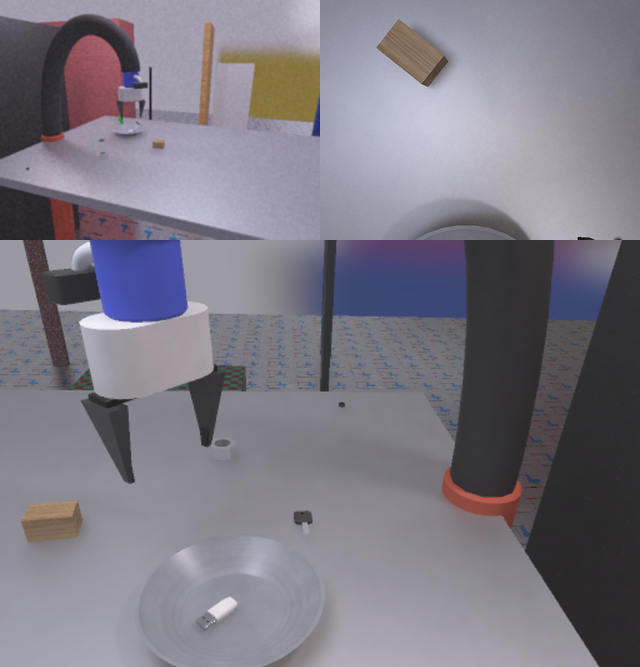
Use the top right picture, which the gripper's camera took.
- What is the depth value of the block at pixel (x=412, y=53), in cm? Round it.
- approximately 20 cm
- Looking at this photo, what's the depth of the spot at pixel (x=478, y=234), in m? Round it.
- approximately 0.21 m
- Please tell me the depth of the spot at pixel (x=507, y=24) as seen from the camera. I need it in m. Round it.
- approximately 0.23 m
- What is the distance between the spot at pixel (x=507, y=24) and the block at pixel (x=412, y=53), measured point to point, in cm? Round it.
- approximately 9 cm
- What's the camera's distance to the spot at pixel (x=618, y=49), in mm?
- approximately 227 mm
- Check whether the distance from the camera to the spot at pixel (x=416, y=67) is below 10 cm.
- no
